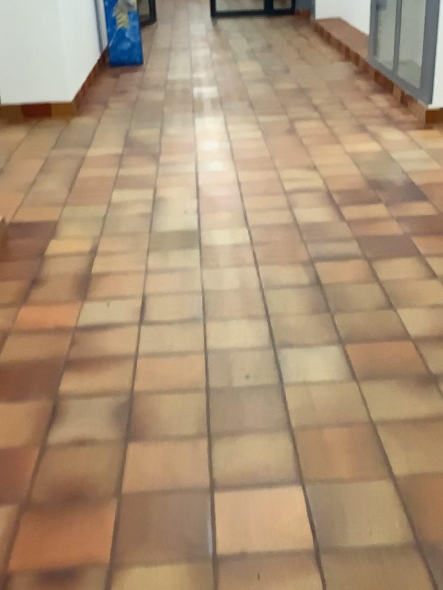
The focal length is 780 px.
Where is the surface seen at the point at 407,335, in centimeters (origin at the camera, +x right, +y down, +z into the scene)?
(69, 15, 286)

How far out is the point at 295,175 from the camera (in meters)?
4.68

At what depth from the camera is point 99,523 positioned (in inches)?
79.0

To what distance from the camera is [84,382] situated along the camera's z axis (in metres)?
2.65

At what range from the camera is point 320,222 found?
3.98m

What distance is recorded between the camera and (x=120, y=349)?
2844 millimetres

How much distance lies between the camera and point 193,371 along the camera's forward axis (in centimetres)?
268

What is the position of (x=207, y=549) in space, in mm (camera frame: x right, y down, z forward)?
(-33, 626, 1900)

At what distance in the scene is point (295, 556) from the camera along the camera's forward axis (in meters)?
1.86

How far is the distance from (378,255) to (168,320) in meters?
1.10

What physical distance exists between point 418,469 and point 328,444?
0.27 meters

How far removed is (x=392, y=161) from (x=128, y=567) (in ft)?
11.8

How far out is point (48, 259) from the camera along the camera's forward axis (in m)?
3.67

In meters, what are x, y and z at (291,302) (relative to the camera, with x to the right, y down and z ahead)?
(0.28, 0.03, 3.15)

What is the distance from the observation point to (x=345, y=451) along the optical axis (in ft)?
7.32
